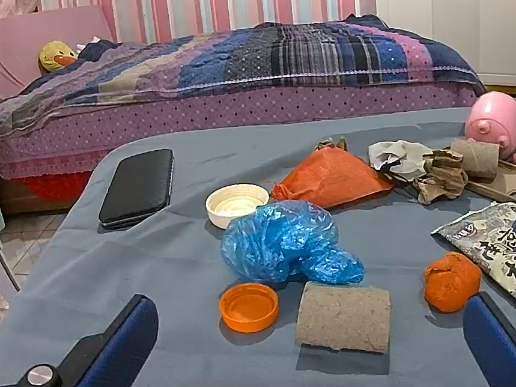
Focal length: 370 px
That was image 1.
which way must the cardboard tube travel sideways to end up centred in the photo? Left
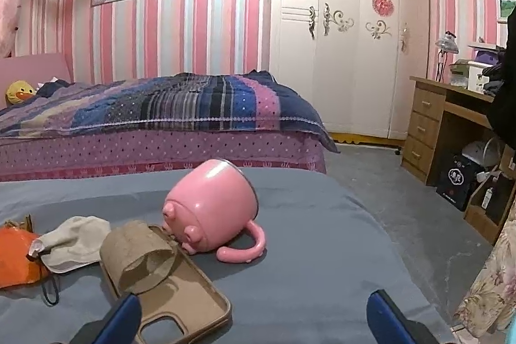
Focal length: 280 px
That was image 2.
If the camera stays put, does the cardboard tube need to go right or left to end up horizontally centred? Right
